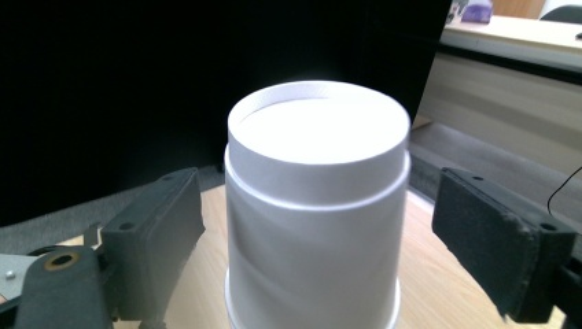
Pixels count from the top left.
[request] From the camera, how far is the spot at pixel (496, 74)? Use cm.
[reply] Roughly 136.0cm from the viewpoint.
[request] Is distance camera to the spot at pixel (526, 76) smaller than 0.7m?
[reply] Nope
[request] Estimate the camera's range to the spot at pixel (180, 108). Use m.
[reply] Looks like 0.880m.
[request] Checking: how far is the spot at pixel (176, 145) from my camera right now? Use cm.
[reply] The depth is 92.0cm.
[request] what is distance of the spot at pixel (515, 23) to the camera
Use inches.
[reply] The camera is 60.4in from the spot at pixel (515, 23).
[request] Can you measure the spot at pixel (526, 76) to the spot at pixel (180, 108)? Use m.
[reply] They're about 1.408m apart.
